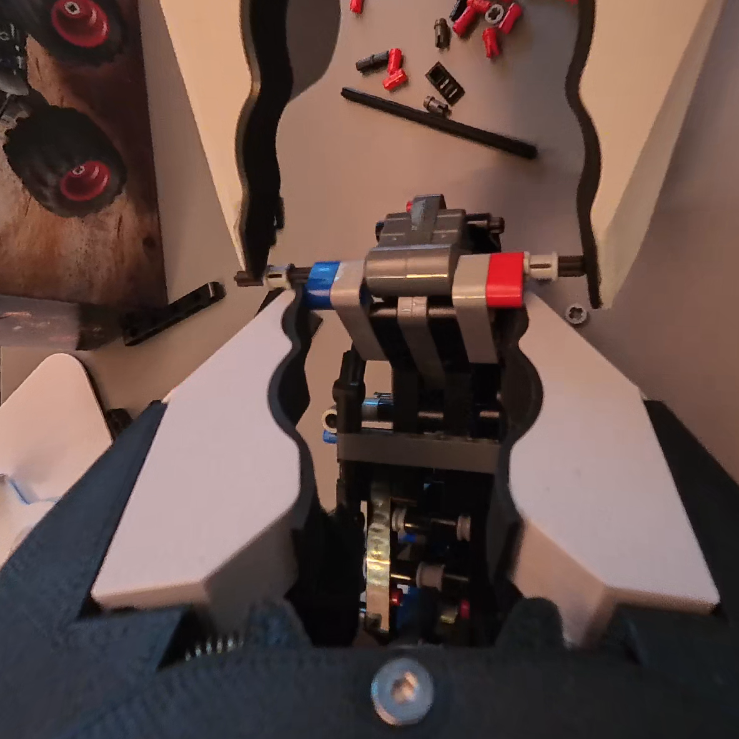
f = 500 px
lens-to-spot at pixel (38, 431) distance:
0.328 meters.
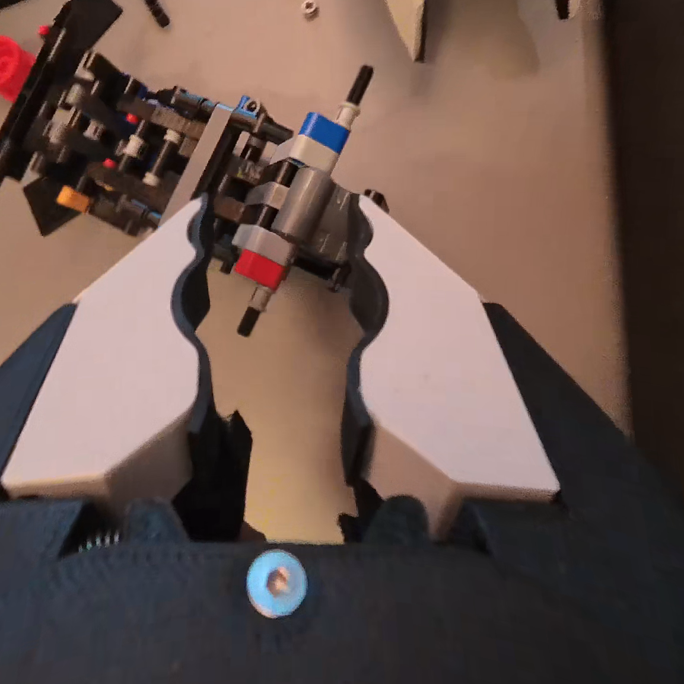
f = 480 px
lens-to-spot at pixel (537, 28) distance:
0.209 meters.
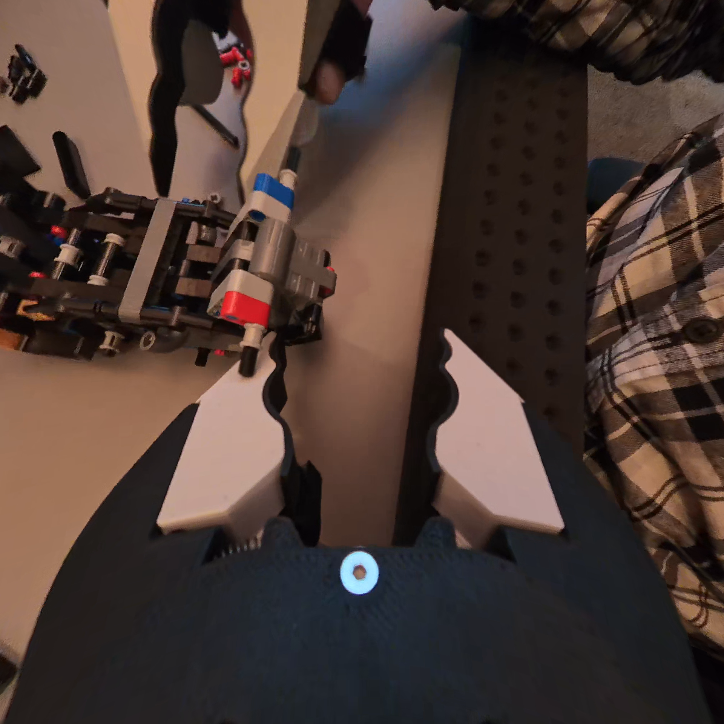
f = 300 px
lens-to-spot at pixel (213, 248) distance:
0.127 meters.
